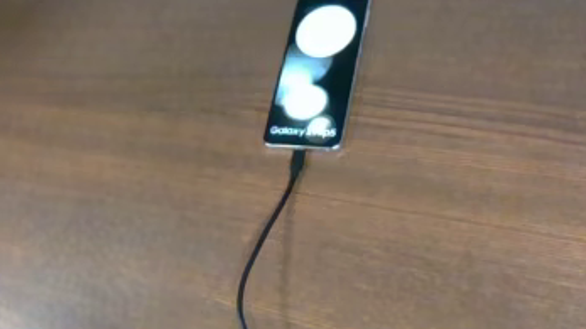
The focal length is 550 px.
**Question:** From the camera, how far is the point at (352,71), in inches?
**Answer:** 19.4 inches

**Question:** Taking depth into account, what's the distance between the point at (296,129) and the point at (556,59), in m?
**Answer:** 0.211 metres

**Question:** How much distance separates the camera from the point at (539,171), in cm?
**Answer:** 41.2 centimetres

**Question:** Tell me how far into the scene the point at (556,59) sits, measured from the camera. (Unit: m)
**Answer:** 0.446 metres

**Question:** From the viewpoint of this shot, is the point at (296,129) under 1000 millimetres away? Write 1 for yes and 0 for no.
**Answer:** 1

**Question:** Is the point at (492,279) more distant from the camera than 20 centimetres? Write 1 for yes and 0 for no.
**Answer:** 1

